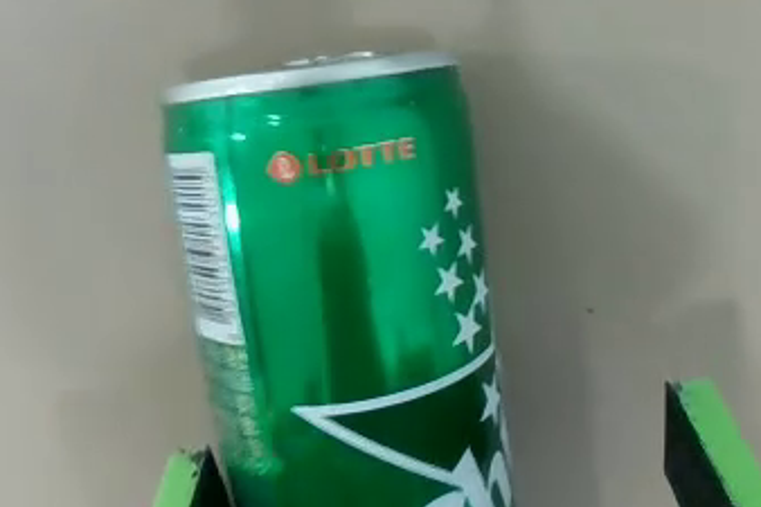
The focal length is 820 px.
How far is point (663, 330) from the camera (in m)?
0.17
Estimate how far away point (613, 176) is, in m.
0.17
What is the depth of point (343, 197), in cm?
11.7
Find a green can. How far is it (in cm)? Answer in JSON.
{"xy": [323, 174], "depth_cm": 11.6}
